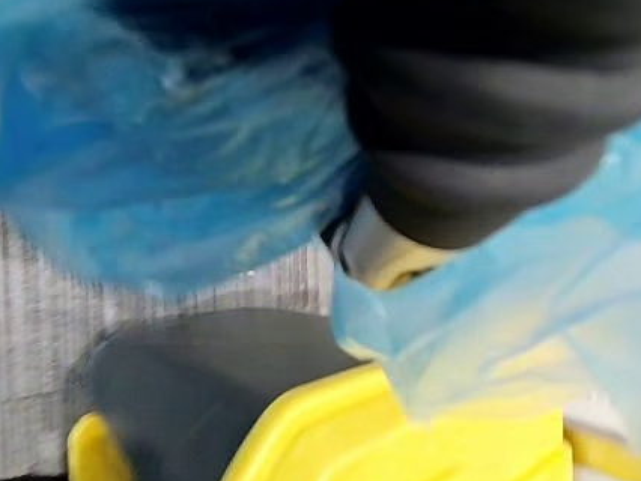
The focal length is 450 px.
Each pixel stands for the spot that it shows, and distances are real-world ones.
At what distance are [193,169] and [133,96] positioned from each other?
0.055 ft

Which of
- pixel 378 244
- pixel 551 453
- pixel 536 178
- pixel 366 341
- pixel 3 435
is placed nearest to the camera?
pixel 536 178

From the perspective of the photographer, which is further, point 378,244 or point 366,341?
point 366,341

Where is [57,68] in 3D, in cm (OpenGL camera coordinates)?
(-5.0, 3.3, -8.4)

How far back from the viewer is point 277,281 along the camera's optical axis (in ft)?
2.230

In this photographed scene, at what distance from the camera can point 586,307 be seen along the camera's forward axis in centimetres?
11.2

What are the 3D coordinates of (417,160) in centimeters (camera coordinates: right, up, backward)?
(1.3, 1.1, -6.4)

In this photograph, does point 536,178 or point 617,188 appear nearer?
point 536,178

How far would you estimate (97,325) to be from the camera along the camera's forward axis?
1.719 ft

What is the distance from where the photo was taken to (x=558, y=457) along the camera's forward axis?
0.331 m

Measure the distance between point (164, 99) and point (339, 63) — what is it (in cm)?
3.3

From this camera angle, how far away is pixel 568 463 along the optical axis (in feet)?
1.115

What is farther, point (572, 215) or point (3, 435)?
point (3, 435)

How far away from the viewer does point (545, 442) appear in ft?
1.043

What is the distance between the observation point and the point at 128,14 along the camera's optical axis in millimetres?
73

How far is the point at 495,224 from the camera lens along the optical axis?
7.1 cm

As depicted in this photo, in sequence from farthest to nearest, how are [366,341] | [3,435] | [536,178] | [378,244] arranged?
[3,435] > [366,341] > [378,244] > [536,178]

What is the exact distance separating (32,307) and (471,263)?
0.520m

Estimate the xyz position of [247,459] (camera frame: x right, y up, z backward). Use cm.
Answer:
(-3.1, -9.4, -19.4)

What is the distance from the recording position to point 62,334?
503 millimetres

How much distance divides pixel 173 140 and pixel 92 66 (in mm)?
20

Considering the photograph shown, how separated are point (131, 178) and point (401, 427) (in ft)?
0.632
